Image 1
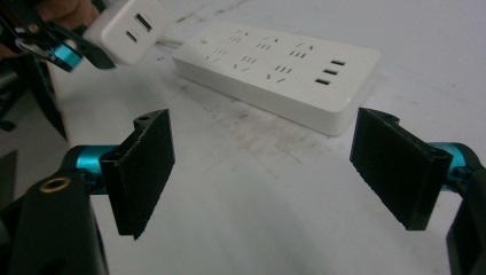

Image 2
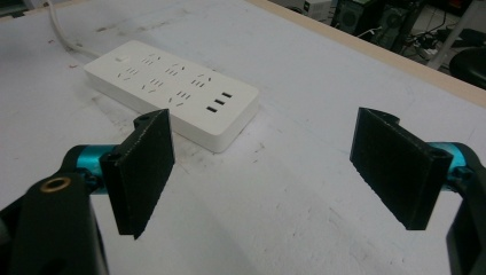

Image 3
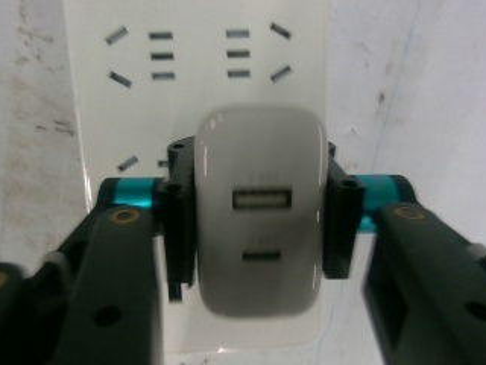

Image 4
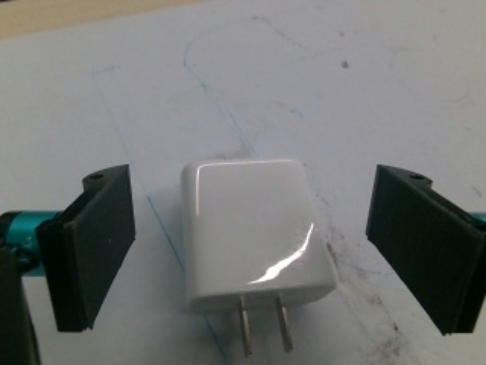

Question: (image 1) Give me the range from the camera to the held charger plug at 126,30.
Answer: The held charger plug at 126,30 sits 17.0 cm from the camera.

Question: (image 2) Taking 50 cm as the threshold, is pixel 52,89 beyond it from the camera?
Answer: no

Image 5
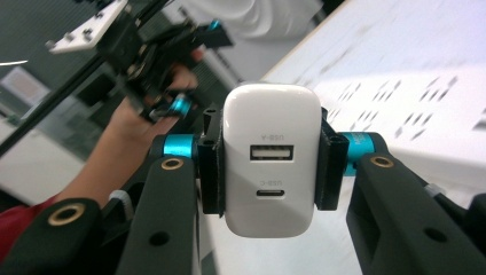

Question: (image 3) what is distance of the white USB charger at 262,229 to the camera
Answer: The distance from the camera to the white USB charger at 262,229 is 6.7 cm.

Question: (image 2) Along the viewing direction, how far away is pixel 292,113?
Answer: The camera's distance to pixel 292,113 comes out to 30.6 cm.

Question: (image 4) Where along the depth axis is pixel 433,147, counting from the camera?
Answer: The depth of pixel 433,147 is 18.1 cm.

